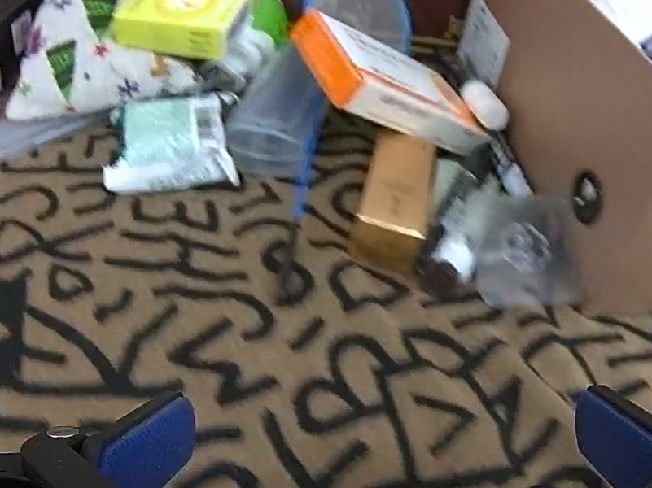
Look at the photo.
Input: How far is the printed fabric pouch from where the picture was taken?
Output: 293 millimetres
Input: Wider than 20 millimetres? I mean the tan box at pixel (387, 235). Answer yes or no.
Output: Yes
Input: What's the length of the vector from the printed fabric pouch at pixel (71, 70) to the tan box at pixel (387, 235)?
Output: 200 millimetres
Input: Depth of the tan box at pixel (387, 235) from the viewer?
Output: 266 millimetres
